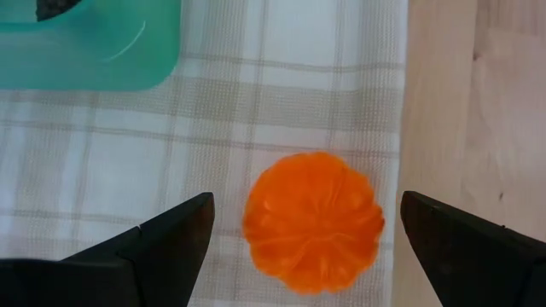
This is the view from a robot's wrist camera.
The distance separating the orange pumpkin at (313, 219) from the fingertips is 18 mm.
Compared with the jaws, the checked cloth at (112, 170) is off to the left.
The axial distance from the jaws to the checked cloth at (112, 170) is 17 mm.
